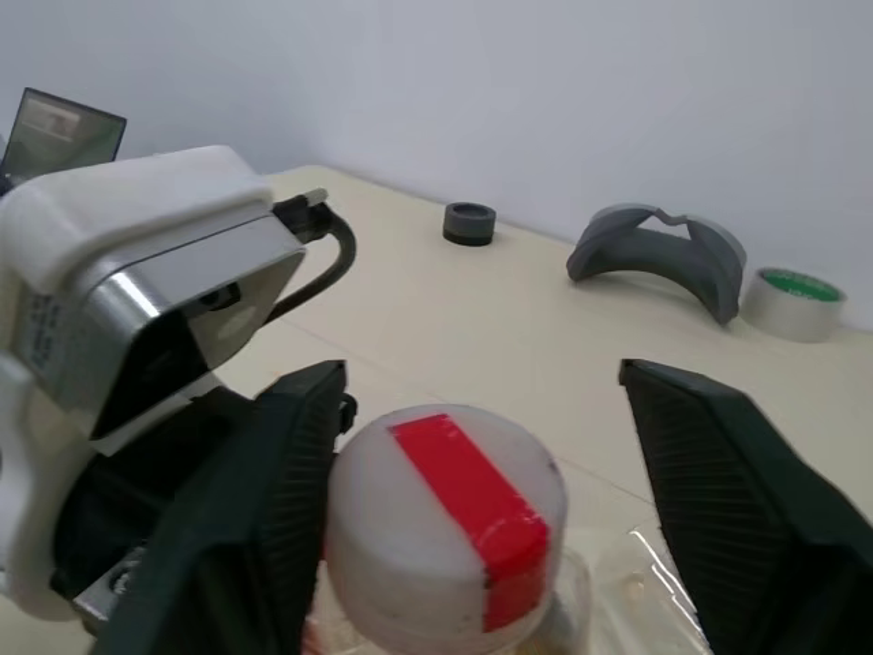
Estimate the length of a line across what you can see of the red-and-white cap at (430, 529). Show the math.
Actual span ≈ 3.6 cm
Edge pixels: (326, 529), (565, 529)
Span in pixels = 565 - 326 = 239 px
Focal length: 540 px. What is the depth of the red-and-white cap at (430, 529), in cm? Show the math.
Depth = focal length × actual span / span in pixels = 540 × 3.6 / 239 = 8.1 cm
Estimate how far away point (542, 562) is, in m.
0.076
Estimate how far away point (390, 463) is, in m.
0.085
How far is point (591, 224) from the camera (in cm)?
50.7
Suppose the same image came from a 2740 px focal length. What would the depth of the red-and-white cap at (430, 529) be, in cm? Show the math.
Depth = focal length × actual span / span in pixels = 2740 × 3.6 / 239 = 41.3 cm
